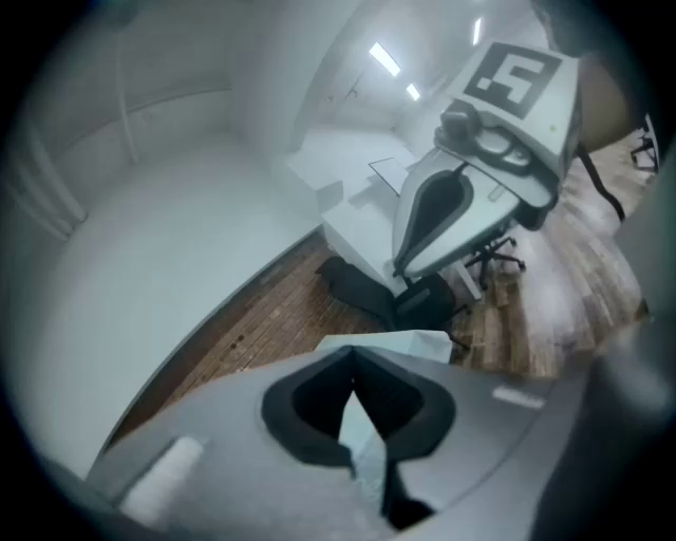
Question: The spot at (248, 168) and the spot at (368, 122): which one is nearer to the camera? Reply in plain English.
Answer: The spot at (248, 168), by the look of it.

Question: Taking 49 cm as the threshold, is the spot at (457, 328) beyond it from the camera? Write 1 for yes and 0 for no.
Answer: 1

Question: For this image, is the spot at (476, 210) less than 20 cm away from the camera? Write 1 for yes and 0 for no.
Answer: 1

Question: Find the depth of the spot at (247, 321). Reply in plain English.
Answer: That's 95 cm.

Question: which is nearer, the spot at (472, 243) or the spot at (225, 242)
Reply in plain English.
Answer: The spot at (472, 243), by the look of it.

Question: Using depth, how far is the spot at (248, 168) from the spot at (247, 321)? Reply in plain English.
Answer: 134 cm

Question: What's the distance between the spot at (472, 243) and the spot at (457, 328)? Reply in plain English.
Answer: Roughly 146 cm in a straight line.

